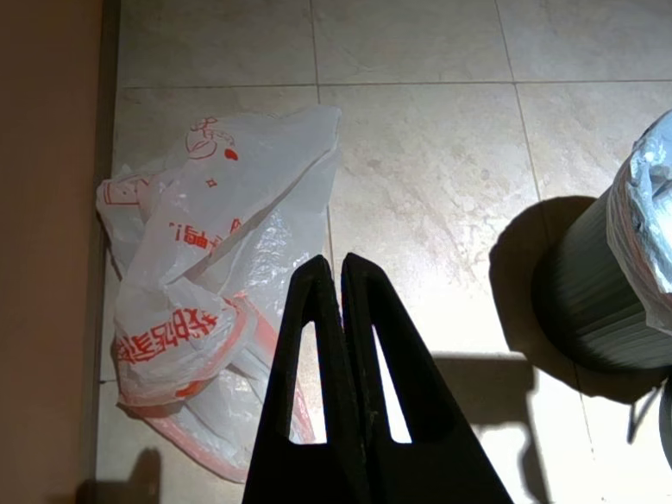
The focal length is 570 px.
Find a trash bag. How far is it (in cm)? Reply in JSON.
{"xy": [215, 221], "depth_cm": 55.8}
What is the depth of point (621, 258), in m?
0.55
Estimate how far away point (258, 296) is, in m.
0.73
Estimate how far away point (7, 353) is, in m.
0.47
